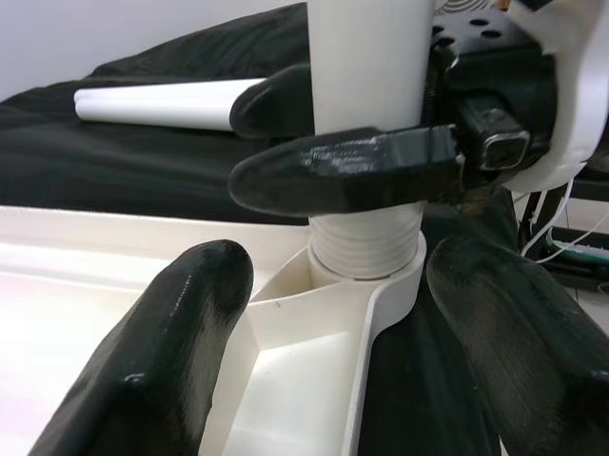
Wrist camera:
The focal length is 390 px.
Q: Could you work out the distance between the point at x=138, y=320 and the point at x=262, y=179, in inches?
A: I'd say 2.6 inches.
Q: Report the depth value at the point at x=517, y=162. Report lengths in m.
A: Roughly 0.110 meters from the viewpoint.
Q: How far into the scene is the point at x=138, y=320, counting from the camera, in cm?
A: 6.2 centimeters or so.
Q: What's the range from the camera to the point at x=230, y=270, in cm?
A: The depth is 8.7 centimeters.
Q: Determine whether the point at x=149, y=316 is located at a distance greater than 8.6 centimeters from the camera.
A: no
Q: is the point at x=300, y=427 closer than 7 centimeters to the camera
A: no
